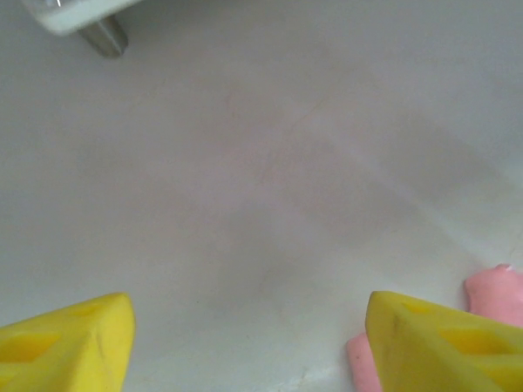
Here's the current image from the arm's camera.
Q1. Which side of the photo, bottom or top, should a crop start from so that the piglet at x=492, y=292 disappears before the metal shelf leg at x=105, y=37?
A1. bottom

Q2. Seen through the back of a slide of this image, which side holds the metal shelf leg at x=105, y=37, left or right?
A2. right

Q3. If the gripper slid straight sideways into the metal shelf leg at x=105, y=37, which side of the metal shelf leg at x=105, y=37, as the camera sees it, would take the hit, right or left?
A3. right

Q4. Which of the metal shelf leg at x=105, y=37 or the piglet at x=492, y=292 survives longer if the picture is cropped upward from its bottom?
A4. the metal shelf leg

